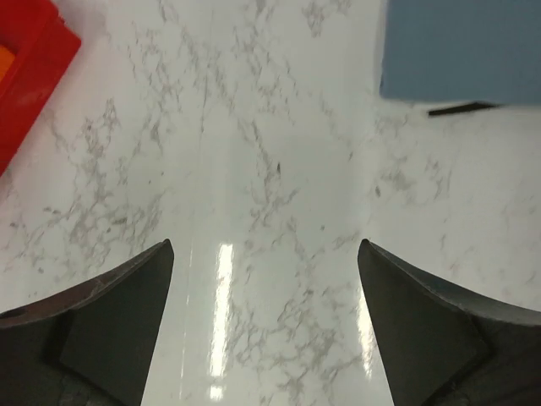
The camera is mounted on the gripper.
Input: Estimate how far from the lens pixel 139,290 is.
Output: 11.1 centimeters.
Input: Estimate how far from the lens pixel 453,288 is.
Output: 9.1 centimeters.
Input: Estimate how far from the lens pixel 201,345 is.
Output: 42.8 centimeters.
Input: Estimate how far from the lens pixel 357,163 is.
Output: 41.3 centimeters.
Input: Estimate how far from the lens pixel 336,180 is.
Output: 41.6 centimeters.
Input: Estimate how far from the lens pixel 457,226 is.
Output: 38.2 centimeters.
